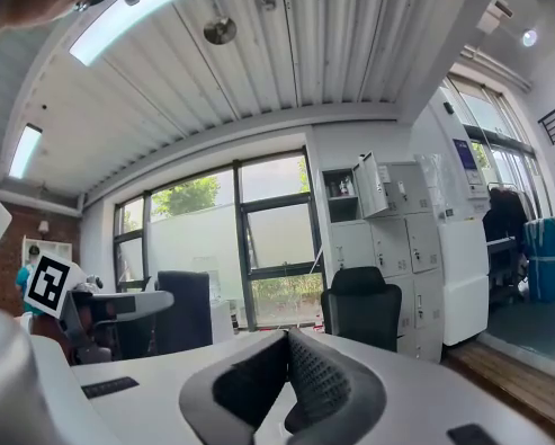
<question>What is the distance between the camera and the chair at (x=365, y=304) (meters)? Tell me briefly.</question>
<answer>Maybe 0.94 m.</answer>
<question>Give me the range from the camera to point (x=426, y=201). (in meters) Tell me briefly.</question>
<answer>Maybe 1.13 m.</answer>
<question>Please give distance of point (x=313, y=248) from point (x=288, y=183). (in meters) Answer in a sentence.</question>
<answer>I'd say 0.88 m.</answer>
